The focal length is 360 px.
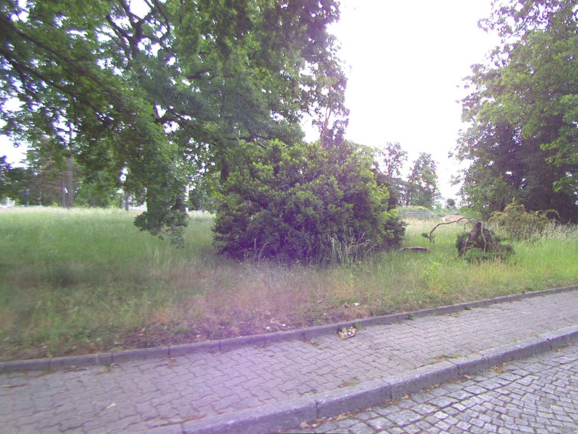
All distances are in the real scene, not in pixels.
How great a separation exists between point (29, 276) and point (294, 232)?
573 centimetres

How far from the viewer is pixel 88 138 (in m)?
8.08

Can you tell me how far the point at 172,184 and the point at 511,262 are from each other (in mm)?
7395

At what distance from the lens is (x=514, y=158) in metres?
25.0

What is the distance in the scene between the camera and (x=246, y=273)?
23.8 feet

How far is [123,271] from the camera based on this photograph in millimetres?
7258

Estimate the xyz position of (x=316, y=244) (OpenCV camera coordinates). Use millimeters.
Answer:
(755, 704, 9523)

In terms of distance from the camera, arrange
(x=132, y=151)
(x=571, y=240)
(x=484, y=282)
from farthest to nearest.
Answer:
(x=571, y=240) → (x=132, y=151) → (x=484, y=282)

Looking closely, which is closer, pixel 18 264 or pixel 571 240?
pixel 18 264

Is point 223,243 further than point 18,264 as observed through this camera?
Yes

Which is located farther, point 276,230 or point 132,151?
point 276,230

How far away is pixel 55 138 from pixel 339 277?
24.1 ft

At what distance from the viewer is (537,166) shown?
2493cm

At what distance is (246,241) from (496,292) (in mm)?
7041

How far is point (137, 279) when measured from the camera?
272 inches

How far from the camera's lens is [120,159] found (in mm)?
8137

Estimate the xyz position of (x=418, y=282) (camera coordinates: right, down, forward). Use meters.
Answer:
(2.50, 1.21, 6.69)

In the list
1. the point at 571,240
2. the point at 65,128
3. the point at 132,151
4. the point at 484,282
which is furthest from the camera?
the point at 571,240

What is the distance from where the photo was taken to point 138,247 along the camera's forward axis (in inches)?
414

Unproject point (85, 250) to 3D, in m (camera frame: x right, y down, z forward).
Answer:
(-5.24, 0.84, 9.58)

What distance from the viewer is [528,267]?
802 cm

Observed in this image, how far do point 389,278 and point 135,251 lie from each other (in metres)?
6.93

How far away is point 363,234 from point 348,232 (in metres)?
0.48
